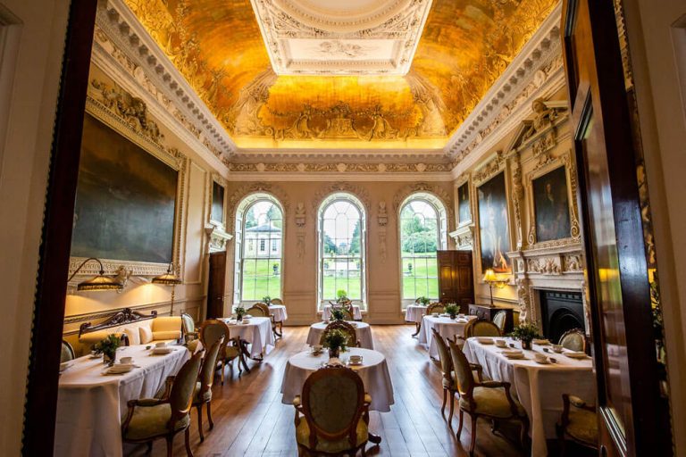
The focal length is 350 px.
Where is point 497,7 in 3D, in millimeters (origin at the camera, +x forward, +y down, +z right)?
(6820, -4340, 3025)

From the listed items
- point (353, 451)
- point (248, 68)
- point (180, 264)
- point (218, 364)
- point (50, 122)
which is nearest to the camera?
point (50, 122)

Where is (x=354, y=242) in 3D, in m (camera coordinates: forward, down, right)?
(12.23, 0.49, 0.39)

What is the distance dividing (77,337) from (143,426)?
2.68 m

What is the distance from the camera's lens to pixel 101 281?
12.8 ft

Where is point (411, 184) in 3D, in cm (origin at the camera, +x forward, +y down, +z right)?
(1182, -150, 232)

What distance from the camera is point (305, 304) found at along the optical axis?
37.0 feet

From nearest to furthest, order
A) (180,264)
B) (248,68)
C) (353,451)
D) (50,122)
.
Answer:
(50,122) → (353,451) → (180,264) → (248,68)

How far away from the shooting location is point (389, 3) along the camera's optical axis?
7391 millimetres

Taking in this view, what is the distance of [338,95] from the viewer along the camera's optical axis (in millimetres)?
11430

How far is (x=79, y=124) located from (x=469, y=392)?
146 inches

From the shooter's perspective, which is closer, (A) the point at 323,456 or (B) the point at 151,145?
(A) the point at 323,456

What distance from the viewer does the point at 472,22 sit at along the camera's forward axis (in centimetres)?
750

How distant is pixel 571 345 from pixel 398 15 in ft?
23.7

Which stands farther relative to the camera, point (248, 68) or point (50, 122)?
point (248, 68)

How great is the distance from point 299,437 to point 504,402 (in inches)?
79.2

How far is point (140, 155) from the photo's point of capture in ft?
21.0

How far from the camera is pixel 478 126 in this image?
9289mm

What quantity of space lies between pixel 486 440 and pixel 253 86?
419 inches

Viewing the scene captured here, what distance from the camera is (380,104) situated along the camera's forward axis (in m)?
11.7

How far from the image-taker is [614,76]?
36.0 inches

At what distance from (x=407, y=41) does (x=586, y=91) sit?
869 centimetres

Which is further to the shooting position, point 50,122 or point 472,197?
point 472,197
